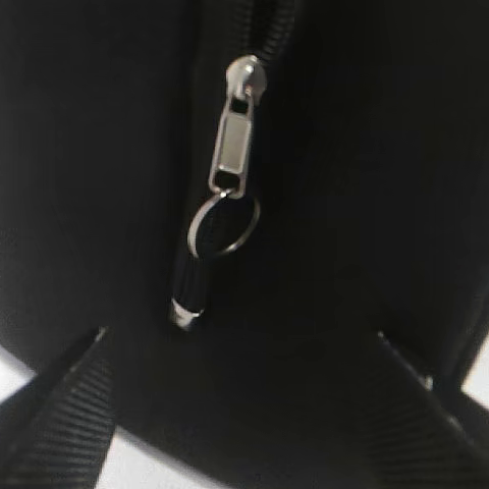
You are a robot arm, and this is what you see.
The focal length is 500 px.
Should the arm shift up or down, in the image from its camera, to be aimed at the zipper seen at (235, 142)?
up

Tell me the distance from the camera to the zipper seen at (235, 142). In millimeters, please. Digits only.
117

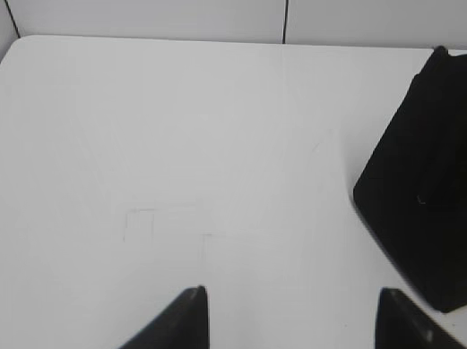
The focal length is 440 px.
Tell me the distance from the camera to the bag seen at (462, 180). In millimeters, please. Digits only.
307

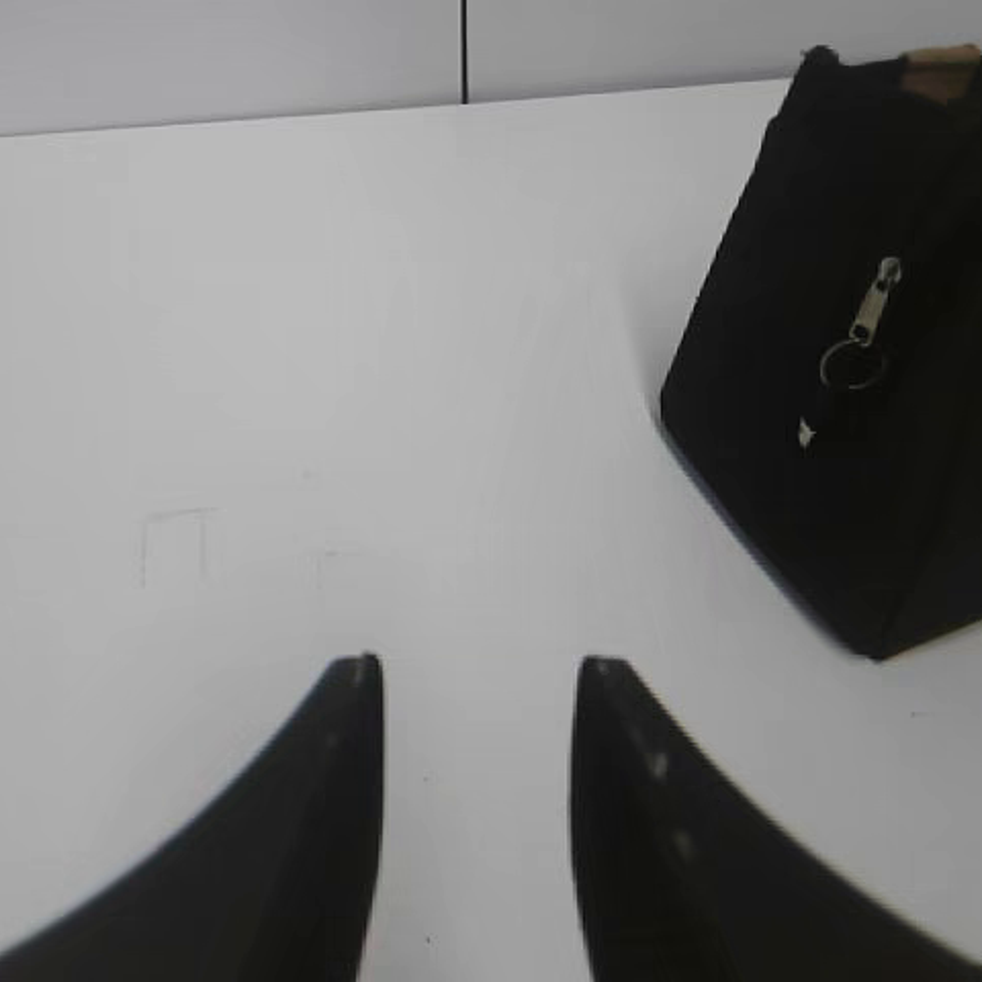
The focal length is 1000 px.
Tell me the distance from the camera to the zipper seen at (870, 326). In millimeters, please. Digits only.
314

